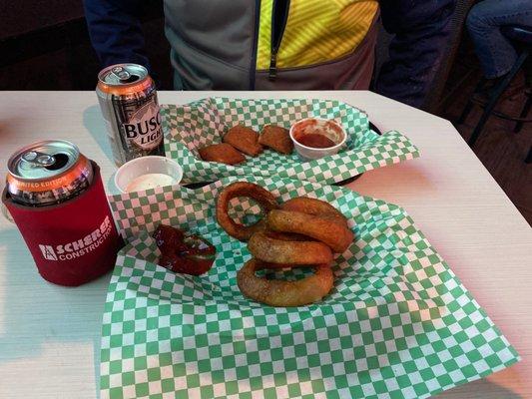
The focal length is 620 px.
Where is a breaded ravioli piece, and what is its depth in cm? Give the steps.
Position in the image: (222, 154)
Edge pixels: (199, 151), (245, 158)
Size in pixels = sqrt((245 - 199)^2 + (158 - 151)^2) = 47 px
Physical size ≈ 5.5 cm
Depth = focal length * physical size / size in pixels = 620 * 5.5 / 47 = 72.6 cm
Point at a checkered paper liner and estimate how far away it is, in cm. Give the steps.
Position in the image: (270, 162)
Edge pixels: (165, 132), (416, 148)
Size in pixels = sqrt((416 - 165)^2 + (148 - 132)^2) = 252 px
Physical size ≈ 30.6 cm
Depth = focal length * physical size / size in pixels = 620 * 30.6 / 252 = 75.3 cm
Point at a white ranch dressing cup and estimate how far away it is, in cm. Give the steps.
Position in the image: (148, 174)
Edge pixels: (115, 179), (182, 169)
Size in pixels = sqrt((182 - 115)^2 + (179 - 169)^2) = 68 px
Physical size ≈ 7.5 cm
Depth = focal length * physical size / size in pixels = 620 * 7.5 / 68 = 68.4 cm
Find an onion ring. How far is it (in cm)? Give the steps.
Position in the image: (283, 287)
Edge pixels: (237, 282), (331, 287)
Size in pixels = sqrt((331 - 237)^2 + (287 - 282)^2) = 94 px
Physical size ≈ 8.9 cm
Depth = focal length * physical size / size in pixels = 620 * 8.9 / 94 = 58.7 cm
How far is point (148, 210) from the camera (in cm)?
63.4
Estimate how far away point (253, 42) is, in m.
0.878
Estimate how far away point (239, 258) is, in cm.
64.0
